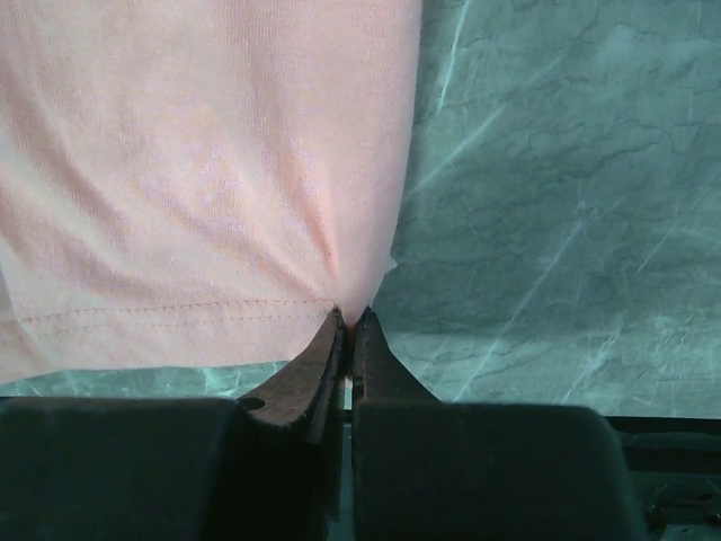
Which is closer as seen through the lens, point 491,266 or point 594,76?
point 594,76

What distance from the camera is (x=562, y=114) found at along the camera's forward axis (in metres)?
0.107

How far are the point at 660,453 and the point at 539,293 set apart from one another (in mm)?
98

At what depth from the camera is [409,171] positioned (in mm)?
120

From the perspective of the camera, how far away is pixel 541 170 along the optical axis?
116 mm

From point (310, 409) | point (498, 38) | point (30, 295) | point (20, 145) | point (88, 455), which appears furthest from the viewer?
point (30, 295)

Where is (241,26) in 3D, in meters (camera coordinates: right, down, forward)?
(-0.029, -0.055, 0.101)

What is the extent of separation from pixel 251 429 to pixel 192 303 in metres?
0.121

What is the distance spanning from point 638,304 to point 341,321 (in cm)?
9.2

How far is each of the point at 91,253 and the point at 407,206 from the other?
0.328 ft

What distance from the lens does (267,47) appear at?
4.05 inches

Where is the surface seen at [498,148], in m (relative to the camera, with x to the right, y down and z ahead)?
(0.033, -0.031, 0.113)

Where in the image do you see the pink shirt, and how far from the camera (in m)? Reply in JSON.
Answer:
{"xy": [202, 168], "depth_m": 0.121}

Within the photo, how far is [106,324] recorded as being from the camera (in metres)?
0.156

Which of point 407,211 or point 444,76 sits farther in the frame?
point 407,211

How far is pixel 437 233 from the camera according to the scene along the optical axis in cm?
13.0

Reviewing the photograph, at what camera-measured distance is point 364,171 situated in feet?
0.384

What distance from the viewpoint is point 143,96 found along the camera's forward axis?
0.111 meters
